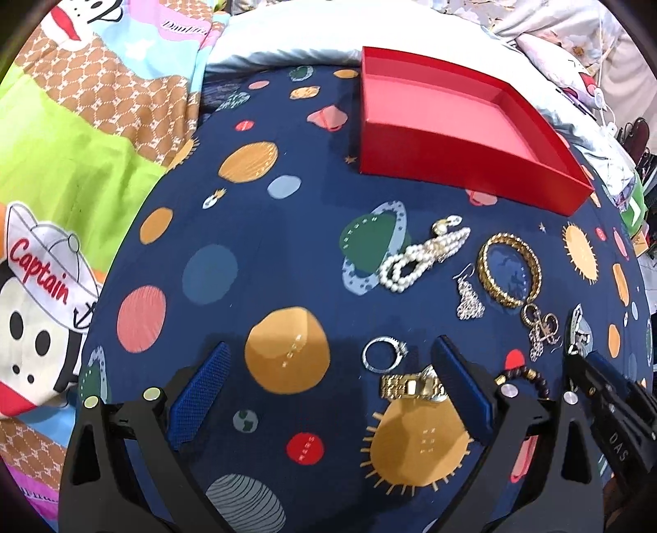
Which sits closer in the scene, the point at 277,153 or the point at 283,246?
the point at 283,246

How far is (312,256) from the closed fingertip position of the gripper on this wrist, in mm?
48

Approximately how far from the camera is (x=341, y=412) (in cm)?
11.5

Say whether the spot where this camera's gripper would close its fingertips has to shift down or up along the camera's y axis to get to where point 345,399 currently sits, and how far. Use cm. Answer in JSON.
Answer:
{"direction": "down", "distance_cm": 3.4}

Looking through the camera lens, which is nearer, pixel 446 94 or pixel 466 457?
pixel 466 457

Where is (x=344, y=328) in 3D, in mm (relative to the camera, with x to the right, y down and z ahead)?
(9, 34, 135)

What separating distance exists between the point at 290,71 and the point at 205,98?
0.184 metres

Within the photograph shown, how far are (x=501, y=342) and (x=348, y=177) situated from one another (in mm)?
160

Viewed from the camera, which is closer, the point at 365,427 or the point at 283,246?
the point at 365,427

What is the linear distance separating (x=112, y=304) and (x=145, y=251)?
5.0 centimetres

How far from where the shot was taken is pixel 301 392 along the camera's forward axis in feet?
0.393

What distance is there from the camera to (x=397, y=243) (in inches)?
6.25

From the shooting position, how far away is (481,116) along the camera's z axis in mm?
250

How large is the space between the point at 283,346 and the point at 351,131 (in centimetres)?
19.5

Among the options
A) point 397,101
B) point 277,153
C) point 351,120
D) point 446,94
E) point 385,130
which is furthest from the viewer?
point 446,94

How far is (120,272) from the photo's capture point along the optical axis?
15.0 cm

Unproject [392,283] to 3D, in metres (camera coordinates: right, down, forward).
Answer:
(0.038, 0.010, 0.145)

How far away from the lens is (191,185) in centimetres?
18.6

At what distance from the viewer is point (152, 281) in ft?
0.481

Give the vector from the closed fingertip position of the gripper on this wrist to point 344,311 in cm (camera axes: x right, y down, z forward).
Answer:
(0.9, -1.0, 0.9)

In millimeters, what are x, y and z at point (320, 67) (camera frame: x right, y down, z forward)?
(-13, -308, 302)

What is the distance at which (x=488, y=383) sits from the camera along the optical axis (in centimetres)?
6.9

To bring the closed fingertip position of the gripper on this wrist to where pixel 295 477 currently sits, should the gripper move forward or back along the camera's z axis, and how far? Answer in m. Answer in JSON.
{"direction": "back", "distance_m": 0.033}

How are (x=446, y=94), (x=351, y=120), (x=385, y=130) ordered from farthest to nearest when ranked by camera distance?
(x=446, y=94)
(x=351, y=120)
(x=385, y=130)

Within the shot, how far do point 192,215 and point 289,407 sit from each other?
150 mm

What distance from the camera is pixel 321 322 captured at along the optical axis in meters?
0.137

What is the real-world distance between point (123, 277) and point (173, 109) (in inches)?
9.36
